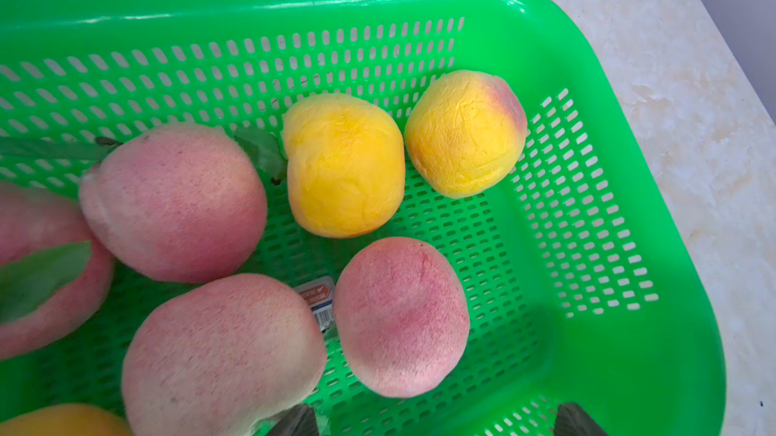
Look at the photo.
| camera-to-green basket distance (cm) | 13.2 |
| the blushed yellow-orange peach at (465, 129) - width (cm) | 7.2 |
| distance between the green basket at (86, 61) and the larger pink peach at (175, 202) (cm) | 6.2 |
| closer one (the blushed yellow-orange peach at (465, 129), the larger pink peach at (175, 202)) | larger pink peach |
